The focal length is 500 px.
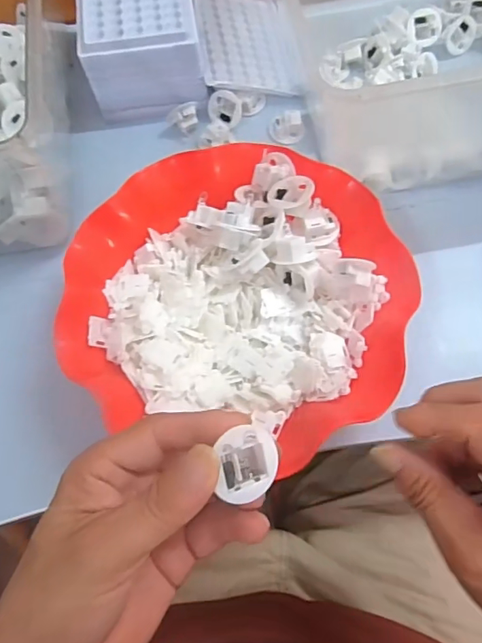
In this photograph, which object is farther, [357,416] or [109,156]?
[109,156]

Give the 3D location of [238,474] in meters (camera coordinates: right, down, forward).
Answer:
(-0.001, 0.067, 0.224)

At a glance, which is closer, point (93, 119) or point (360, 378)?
point (360, 378)

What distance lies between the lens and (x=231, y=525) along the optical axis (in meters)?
0.24

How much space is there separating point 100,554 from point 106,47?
372 millimetres

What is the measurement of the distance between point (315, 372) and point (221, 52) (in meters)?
0.31

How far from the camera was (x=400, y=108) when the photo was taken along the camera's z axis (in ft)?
1.25

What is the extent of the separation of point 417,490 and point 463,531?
0.03 meters

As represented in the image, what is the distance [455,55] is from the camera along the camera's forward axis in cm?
45.8

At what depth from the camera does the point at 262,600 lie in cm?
40.2

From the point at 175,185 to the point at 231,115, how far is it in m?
0.12

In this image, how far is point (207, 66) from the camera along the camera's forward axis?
1.426ft

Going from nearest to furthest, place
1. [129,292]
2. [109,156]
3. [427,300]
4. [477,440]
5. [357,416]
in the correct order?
[477,440]
[357,416]
[129,292]
[427,300]
[109,156]

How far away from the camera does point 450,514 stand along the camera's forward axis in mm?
230

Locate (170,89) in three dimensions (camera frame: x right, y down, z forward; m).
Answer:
(-0.063, -0.206, 0.443)

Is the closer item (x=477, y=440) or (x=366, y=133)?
(x=477, y=440)

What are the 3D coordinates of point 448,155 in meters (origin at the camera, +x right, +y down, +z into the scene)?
(0.166, -0.133, 0.393)

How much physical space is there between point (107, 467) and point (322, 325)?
17.0cm

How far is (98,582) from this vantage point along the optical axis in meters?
0.20

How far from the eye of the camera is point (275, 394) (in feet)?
1.05

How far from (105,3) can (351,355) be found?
34.9cm

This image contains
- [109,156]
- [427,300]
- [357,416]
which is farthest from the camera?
[109,156]

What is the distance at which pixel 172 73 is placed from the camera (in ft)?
1.39
